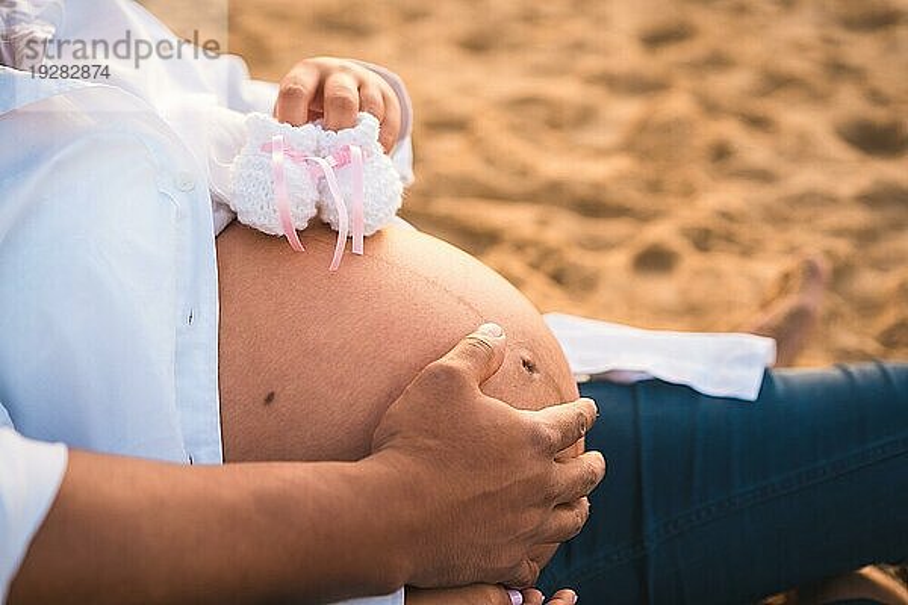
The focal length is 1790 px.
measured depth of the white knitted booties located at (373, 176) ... 948 millimetres
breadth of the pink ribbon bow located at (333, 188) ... 54 millimetres
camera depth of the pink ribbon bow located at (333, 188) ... 929 millimetres
